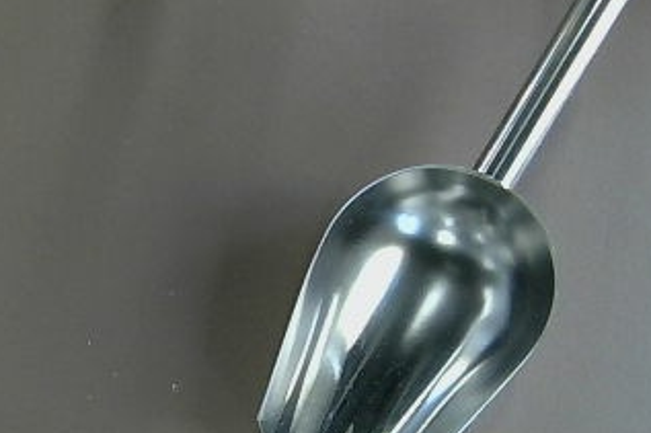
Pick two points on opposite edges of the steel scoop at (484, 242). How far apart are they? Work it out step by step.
True span ≈ 8.3 cm
Endpoints: (371, 185), (554, 277)
Span in pixels = √((554 − 371)² + (277 − 185)²) = 205 px
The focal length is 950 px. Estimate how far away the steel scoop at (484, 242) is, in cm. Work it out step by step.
Distance = focal length × true span ÷ span in pixels = 950 × 8.3 ÷ 205 = 38.5 cm
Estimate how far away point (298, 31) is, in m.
0.447
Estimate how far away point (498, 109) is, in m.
0.439
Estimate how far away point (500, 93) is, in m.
0.440
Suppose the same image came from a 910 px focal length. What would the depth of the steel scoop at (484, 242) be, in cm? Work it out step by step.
Distance = focal length × true span ÷ span in pixels = 910 × 8.3 ÷ 205 = 36.8 cm
